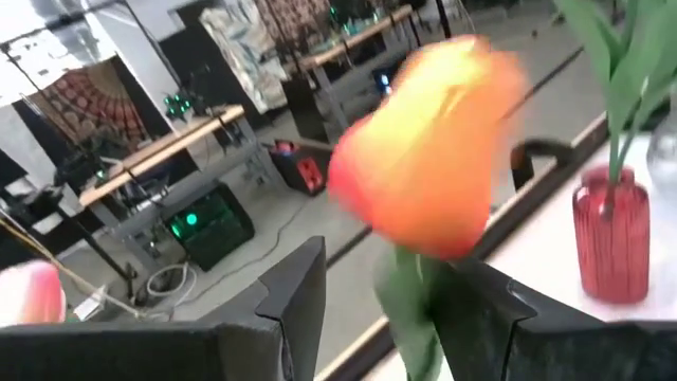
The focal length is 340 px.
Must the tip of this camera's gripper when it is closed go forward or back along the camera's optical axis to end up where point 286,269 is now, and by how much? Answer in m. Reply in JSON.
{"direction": "back", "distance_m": 0.029}

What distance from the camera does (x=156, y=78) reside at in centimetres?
306.9

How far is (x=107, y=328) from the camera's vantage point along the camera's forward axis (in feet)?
0.115

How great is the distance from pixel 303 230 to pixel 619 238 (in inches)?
86.58

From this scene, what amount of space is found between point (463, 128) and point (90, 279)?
3.649 m

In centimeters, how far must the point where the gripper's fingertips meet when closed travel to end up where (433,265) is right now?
2.4

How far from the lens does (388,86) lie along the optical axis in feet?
11.059

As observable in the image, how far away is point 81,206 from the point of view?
2.469 meters

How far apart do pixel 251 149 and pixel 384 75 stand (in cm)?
148.7

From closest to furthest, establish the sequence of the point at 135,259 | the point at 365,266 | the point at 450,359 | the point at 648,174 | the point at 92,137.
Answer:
1. the point at 450,359
2. the point at 648,174
3. the point at 365,266
4. the point at 92,137
5. the point at 135,259

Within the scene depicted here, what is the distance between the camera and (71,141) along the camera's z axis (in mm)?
2980

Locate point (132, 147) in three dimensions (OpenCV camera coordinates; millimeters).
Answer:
(-1716, -378, 2787)

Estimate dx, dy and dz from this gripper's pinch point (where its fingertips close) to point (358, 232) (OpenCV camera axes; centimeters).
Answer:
(8.9, 21.8, 200.3)

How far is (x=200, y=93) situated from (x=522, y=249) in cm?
303.8

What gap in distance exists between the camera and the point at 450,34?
429.3 cm

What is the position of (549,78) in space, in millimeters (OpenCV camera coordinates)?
(1655, -916, 2708)

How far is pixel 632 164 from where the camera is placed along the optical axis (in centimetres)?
45.5

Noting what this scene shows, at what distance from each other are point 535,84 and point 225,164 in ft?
8.403

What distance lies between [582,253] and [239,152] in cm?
274.2

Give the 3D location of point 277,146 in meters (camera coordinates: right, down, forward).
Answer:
(-0.544, -0.399, 2.899)

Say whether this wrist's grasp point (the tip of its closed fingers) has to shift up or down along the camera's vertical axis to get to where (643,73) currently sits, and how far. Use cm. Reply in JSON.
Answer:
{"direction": "up", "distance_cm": 8.9}

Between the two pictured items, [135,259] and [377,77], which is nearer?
[135,259]

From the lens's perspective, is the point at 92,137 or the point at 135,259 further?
the point at 135,259

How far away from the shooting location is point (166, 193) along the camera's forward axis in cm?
261.8

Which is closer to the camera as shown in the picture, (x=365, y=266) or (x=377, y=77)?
(x=365, y=266)

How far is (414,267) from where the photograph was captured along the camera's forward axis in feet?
0.285

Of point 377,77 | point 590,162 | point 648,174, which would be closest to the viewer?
point 648,174
